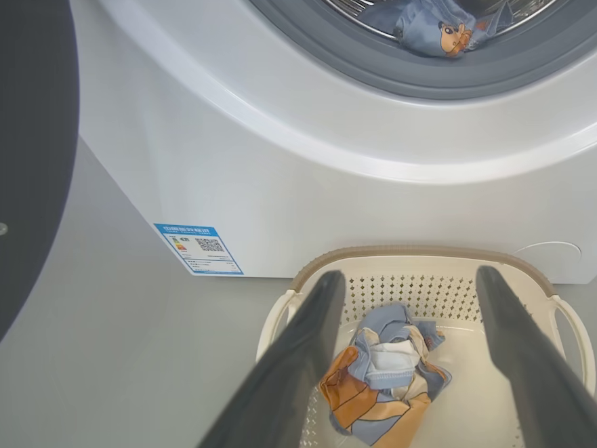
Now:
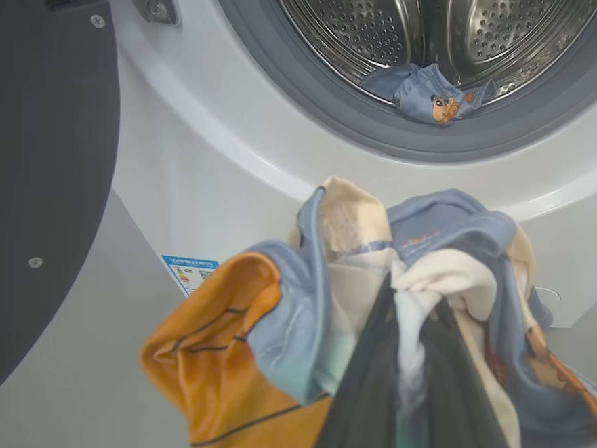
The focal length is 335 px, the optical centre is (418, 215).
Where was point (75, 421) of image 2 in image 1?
[87, 397]
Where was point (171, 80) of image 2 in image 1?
[136, 14]
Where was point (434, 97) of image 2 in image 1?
[441, 25]
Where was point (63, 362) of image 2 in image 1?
[69, 340]
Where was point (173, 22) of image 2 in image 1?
out of view
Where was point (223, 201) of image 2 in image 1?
[213, 158]
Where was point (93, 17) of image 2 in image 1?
out of view
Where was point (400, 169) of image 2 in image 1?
[407, 111]
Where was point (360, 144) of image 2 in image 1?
[360, 83]
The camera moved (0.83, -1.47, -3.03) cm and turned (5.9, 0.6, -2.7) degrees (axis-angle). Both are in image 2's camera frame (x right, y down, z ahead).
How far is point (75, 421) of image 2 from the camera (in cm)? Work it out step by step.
Same point in image 1: (87, 397)
Lens distortion: too large to triangulate
Depth: about 36.2 cm
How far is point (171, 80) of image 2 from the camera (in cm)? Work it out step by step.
Same point in image 1: (136, 14)
Lens distortion: too large to triangulate
Depth: about 25.6 cm
